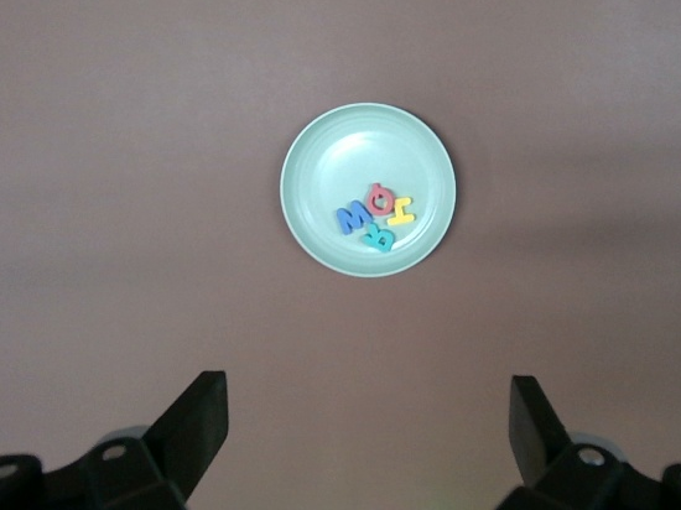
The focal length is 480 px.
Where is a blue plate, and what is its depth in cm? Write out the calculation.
Pixel: (355, 147)
Edge pixels: (280, 190), (455, 190)
Size in pixels = 455 - 280 = 175 px
Actual size ≈ 19.8 cm
Depth = focal length · actual size / size in pixels = 480 · 19.8 / 175 = 54.3 cm
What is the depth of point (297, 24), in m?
0.531
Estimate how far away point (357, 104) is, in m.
0.520
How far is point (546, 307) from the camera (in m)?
0.588
